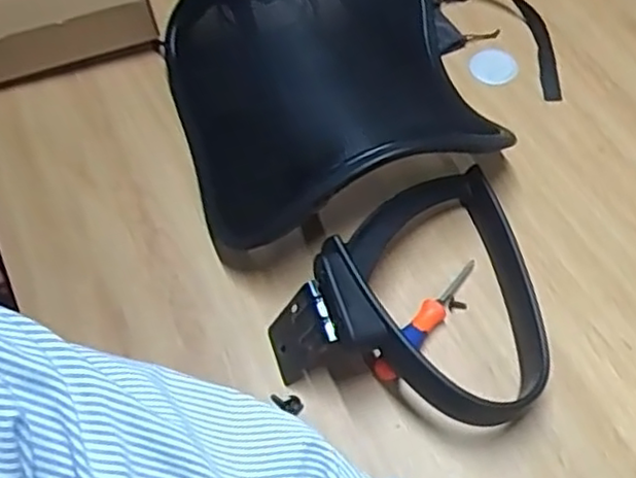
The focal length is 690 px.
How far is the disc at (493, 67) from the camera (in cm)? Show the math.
Opposite edges: (468, 67), (518, 67)
Actual size ≈ 7.1 cm
Apparent size = 518 − 468 = 50 px
Depth = focal length × actual size / apparent size = 690 × 7.1 / 50 = 98.0 cm
